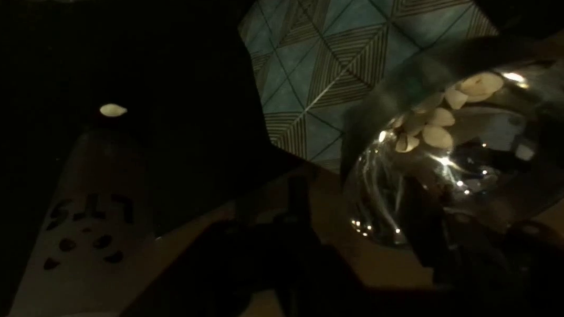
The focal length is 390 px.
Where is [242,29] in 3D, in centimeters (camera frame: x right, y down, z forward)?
(-2.8, -9.1, 27.4)

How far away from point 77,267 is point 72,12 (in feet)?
0.55

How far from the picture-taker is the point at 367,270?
0.32m

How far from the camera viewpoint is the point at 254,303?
361 mm

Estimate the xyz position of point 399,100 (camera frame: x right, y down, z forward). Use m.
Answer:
(0.050, -0.024, 0.163)

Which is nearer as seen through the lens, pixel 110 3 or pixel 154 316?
pixel 154 316

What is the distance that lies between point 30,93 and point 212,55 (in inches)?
5.58

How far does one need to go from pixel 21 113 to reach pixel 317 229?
0.27 m

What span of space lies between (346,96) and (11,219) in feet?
1.23

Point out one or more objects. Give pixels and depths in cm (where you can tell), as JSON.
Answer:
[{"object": "bowl", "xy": [514, 182]}, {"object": "patterned box", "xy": [331, 61], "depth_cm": 18.5}]

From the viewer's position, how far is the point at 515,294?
0.09m

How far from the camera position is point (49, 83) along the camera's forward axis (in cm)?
29.4

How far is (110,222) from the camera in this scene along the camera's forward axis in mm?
253

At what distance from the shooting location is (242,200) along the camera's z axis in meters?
0.44

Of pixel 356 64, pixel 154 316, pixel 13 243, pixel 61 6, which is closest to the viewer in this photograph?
pixel 154 316

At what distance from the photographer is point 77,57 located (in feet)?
0.94

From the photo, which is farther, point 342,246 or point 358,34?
point 342,246

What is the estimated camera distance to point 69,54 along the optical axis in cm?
28.2
